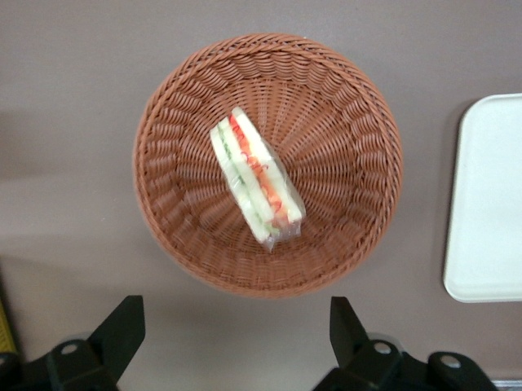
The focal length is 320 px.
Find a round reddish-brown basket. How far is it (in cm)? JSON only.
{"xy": [164, 204], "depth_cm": 37.7}
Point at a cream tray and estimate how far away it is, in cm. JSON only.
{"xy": [489, 204], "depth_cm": 39.5}
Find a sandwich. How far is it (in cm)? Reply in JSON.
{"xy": [257, 180], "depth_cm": 29.3}
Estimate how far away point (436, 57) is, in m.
0.352
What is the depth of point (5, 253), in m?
0.448
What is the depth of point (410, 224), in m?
0.409
